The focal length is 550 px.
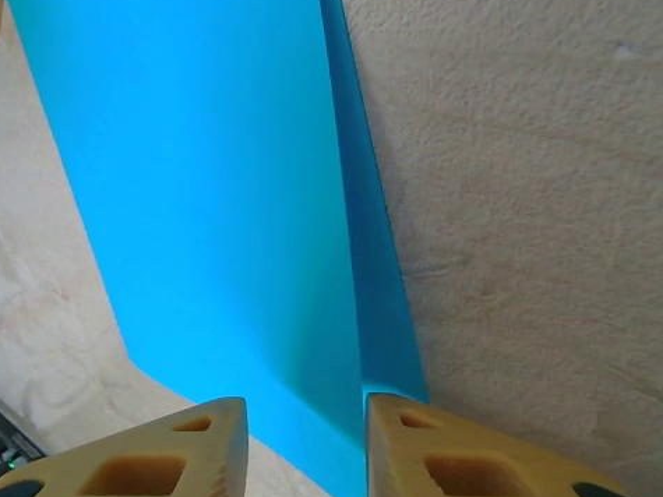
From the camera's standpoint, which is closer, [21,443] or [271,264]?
[271,264]

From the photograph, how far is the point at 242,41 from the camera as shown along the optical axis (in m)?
0.084

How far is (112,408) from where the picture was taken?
0.231 metres

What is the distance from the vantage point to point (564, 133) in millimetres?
62

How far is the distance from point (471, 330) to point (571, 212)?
2.6 cm

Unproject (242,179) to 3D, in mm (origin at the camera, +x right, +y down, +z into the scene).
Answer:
(-16, -13, 100)

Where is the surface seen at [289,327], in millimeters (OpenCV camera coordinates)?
(-9, 16, 113)

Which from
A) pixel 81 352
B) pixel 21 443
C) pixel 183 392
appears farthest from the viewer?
pixel 21 443

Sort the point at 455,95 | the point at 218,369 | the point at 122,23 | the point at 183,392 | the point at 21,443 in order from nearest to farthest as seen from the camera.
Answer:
the point at 455,95, the point at 122,23, the point at 218,369, the point at 183,392, the point at 21,443

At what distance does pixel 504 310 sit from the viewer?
79 millimetres

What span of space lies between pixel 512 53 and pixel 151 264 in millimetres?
107

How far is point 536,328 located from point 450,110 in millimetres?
32

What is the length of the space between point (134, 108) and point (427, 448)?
0.282 feet

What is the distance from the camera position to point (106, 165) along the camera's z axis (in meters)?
0.131

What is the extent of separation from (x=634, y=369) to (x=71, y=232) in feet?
0.510

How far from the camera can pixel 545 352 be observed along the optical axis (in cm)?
7.8

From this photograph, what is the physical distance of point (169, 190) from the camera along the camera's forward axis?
4.63 inches

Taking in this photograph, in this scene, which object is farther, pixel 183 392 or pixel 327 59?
pixel 183 392

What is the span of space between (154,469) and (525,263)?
0.184 feet

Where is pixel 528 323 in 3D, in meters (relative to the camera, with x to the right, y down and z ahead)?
(0.027, 0.010, 0.077)

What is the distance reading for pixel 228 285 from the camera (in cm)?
12.1

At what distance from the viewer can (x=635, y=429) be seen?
0.246ft

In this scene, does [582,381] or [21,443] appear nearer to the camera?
[582,381]
